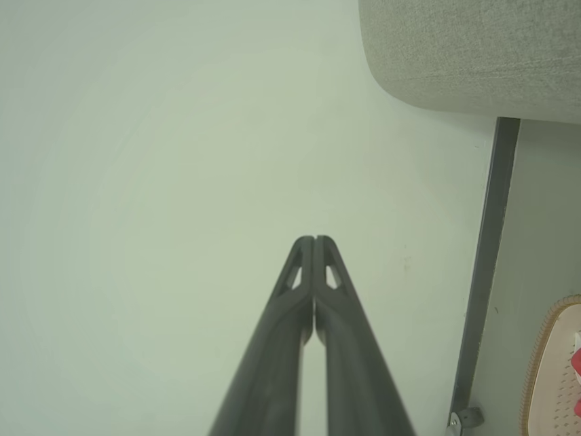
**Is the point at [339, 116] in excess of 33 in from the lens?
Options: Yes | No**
No

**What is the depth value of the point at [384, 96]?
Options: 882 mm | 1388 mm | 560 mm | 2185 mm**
560 mm

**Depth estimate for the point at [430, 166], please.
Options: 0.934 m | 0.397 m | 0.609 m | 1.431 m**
0.609 m

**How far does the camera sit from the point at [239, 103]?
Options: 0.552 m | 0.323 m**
0.552 m

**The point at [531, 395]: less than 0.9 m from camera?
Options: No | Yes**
Yes

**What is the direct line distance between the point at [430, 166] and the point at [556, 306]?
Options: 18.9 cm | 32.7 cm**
32.7 cm

